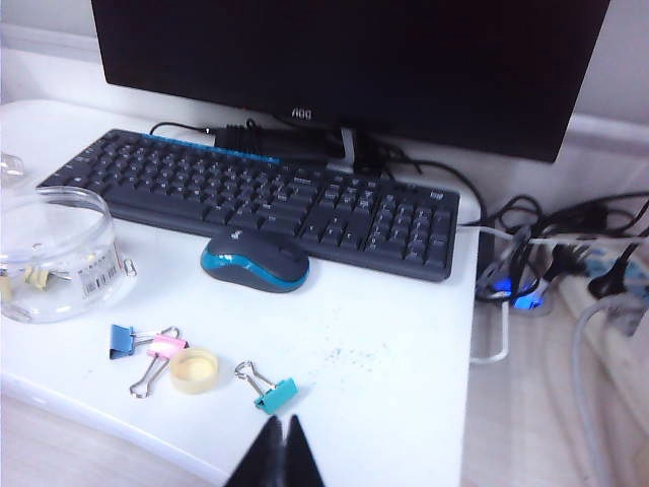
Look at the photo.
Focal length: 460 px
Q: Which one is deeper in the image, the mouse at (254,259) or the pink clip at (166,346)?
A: the mouse
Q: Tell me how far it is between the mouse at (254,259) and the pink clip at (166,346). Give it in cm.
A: ~9.9 cm
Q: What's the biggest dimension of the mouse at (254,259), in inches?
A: ~3.7 in
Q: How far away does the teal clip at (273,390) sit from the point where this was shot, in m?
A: ~0.304 m
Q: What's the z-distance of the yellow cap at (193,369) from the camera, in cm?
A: ~32.4 cm
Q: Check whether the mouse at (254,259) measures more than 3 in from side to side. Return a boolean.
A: false
